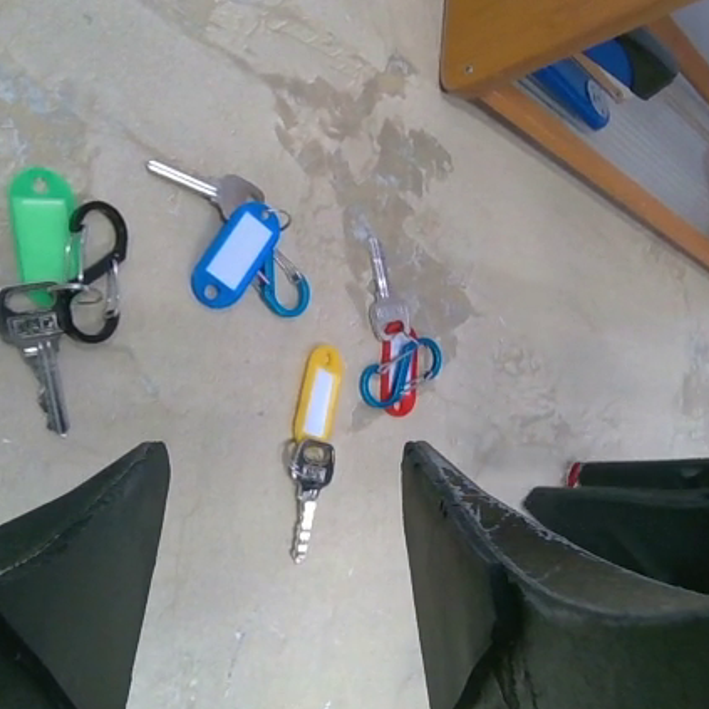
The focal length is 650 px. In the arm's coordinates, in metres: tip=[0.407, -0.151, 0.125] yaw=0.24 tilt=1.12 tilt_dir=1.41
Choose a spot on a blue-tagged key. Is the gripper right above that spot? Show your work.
Blue-tagged key: pixel (247, 240)
Going straight down, the gripper lands at: (98, 452)
Offset right in the image ≈ 0.053 m
Offset up in the image ≈ 0.086 m
Image right, in the arm's axes = (cos(yaw), sin(yaw)) = (cos(0.24), sin(0.24)) = (0.971, 0.238)
Image up, in the arm's axes = (-sin(yaw), cos(yaw)) = (-0.238, 0.971)
Move = offset right × image right + offset up × image up = 0.053 × (0.971, 0.238) + 0.086 × (-0.238, 0.971) = (0.031, 0.096) m
New position = tip + move = (0.407, -0.151) + (0.031, 0.096) = (0.438, -0.055) m
Distance to move = √(0.031² + 0.096²) = 0.101 m
Lined up (within 0.02 m)? 0.101 ≥ 0.02, so no
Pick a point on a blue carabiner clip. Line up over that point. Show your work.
Blue carabiner clip: pixel (265, 279)
Going straight down, the gripper lands at: (98, 452)
Offset right in the image ≈ 0.066 m
Offset up in the image ≈ 0.073 m
Image right, in the arm's axes = (cos(yaw), sin(yaw)) = (cos(0.24), sin(0.24)) = (0.971, 0.238)
Image up, in the arm's axes = (-sin(yaw), cos(yaw)) = (-0.238, 0.971)
Move = offset right × image right + offset up × image up = 0.066 × (0.971, 0.238) + 0.073 × (-0.238, 0.971) = (0.047, 0.087) m
New position = tip + move = (0.407, -0.151) + (0.047, 0.087) = (0.454, -0.064) m
Distance to move = √(0.047² + 0.087²) = 0.099 m
Lined up before moving (within 0.02 m)? 0.099 ≥ 0.02, so no
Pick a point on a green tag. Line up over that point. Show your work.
Green tag: pixel (41, 198)
Going straight down, the gripper lands at: (98, 452)
Offset right in the image ≈ -0.027 m
Offset up in the image ≈ 0.087 m
Image right, in the arm's axes = (cos(yaw), sin(yaw)) = (cos(0.24), sin(0.24)) = (0.971, 0.238)
Image up, in the arm's axes = (-sin(yaw), cos(yaw)) = (-0.238, 0.971)
Move = offset right × image right + offset up × image up = -0.027 × (0.971, 0.238) + 0.087 × (-0.238, 0.971) = (-0.047, 0.078) m
New position = tip + move = (0.407, -0.151) + (-0.047, 0.078) = (0.360, -0.073) m
Distance to move = √((-0.047)² + 0.078²) = 0.091 m
Lined up before moving (within 0.02 m)? 0.091 ≥ 0.02, so no
